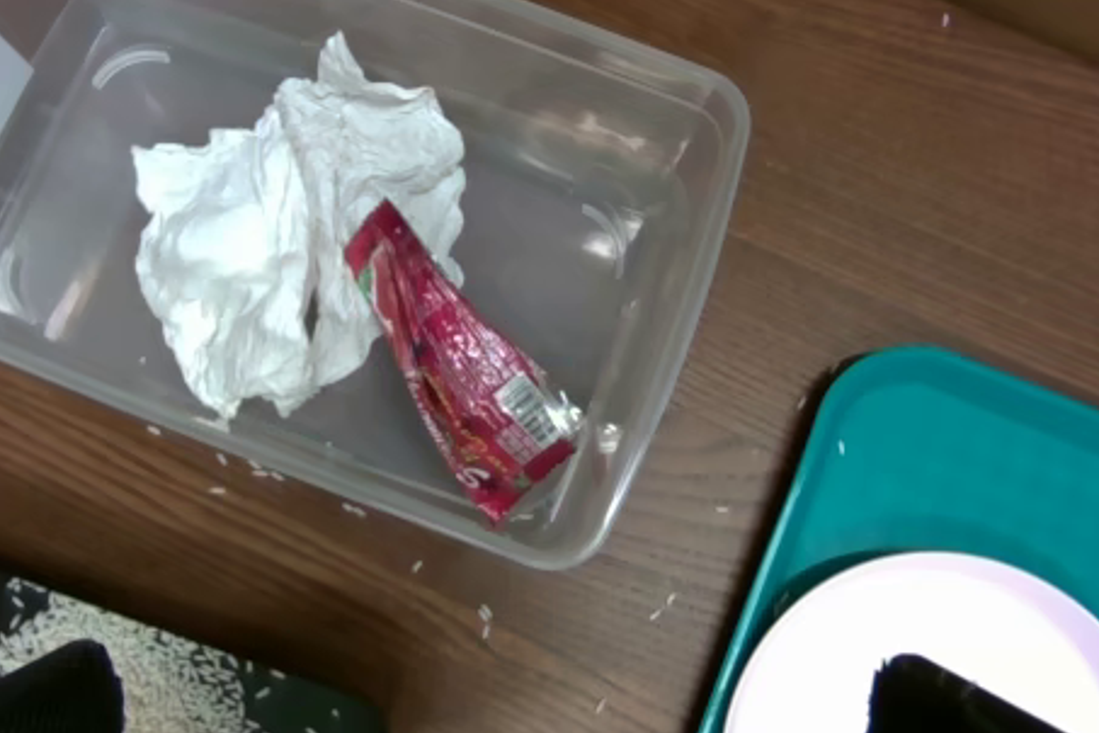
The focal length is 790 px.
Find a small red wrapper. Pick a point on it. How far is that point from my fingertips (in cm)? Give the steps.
Where the fingertips would meet: pixel (491, 687), depth ≈ 9.5 cm
Small red wrapper: pixel (503, 425), depth ≈ 34.3 cm
Ahead = object depth − fingertip depth = 34.3 − 9.5 = 24.8 cm
Right of the fingertips ≈ 0.3 cm
Down from the fingertips ≈ -2.6 cm
Total distance = √(ahead² + right² + down²) = √(24.8² + 0.3² + (-2.6)²) = 24.9 cm
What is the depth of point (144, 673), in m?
0.341
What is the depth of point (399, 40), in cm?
33.6
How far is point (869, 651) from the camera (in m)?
0.344
